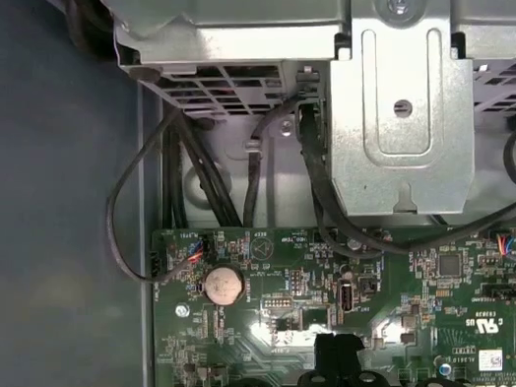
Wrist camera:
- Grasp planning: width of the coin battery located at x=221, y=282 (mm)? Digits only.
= 22
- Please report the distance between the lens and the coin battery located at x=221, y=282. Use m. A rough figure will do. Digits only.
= 0.21
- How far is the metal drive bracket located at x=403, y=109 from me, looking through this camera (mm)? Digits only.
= 133
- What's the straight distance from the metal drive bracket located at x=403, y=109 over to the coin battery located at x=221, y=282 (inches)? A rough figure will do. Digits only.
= 5
